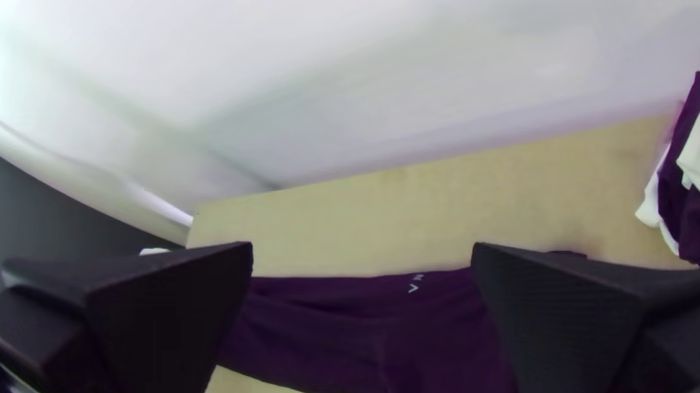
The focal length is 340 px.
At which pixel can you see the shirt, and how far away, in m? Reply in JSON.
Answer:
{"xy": [367, 335], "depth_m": 0.394}

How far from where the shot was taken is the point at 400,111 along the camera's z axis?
1.639 feet

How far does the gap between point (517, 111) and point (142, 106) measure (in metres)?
0.670

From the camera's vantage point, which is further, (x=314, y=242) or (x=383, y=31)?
(x=314, y=242)

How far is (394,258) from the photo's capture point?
0.429 m

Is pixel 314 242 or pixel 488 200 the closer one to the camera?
pixel 488 200

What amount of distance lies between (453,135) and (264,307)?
0.407 metres

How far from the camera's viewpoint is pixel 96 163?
0.853 metres

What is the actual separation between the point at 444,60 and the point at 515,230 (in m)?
0.222

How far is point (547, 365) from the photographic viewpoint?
6.3 centimetres

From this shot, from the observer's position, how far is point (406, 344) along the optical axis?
36.0 centimetres

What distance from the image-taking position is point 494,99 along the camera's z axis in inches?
17.09

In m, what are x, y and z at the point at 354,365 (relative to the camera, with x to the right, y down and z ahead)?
(0.004, 0.206, 0.380)

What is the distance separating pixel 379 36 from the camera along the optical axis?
371 mm

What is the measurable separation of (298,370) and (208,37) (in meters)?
0.467

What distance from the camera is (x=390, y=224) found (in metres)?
0.451

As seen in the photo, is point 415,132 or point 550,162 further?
point 415,132

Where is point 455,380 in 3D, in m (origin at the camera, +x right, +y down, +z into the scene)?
(0.106, 0.195, 0.308)
